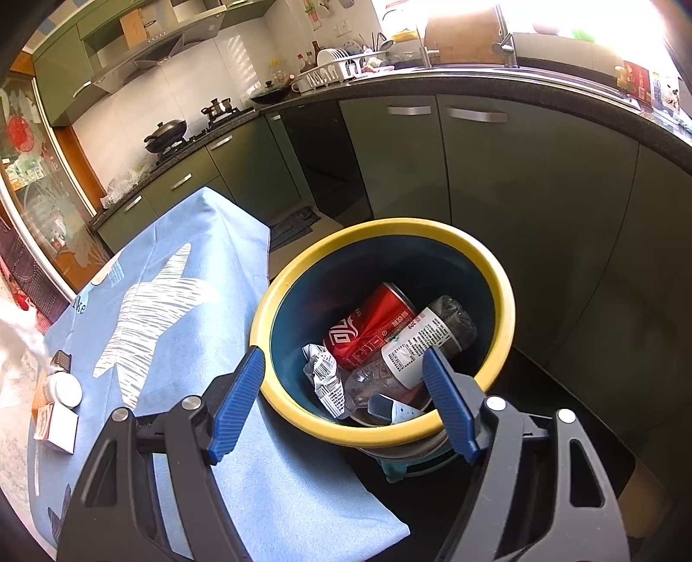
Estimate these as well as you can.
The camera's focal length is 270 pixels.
Of the point at [450, 408] and the point at [175, 160], which is a longer way from the camera? Answer: The point at [175, 160]
Depth estimate for the point at [169, 166], please. Answer: 1.18 m
Pick the nearer of the point at [390, 87] and the point at [401, 338]. Answer: The point at [401, 338]
From where this photo was taken, how far away is the point at [232, 209]? Answer: 0.43 m
How far is the point at [402, 329] located from the point at [450, 408]? Answer: 0.19 m
In this photo, does the point at [402, 329] lie less than 0.7 m from the point the shot was taken from? Return a boolean. Answer: True
Could you tell me how far apart the point at [390, 87] and the point at [401, 338] really are? Answer: 0.56 m
